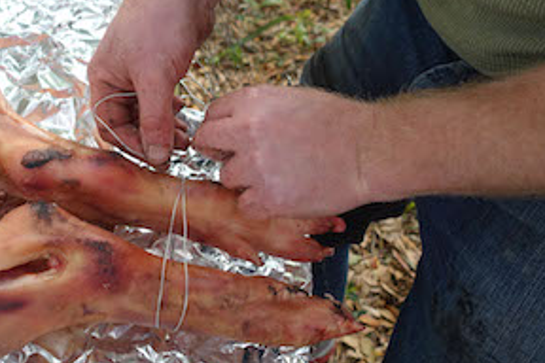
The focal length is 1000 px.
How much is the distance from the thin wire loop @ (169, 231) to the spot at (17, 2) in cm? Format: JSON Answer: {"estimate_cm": 41.8}
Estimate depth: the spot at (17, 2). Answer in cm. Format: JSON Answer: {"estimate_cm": 111.1}
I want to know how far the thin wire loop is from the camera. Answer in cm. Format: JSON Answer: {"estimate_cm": 81.5}
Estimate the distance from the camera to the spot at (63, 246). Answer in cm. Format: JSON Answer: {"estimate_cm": 74.6}
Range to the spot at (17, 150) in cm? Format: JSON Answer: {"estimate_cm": 80.9}
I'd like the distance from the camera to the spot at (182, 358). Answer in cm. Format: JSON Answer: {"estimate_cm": 84.1}
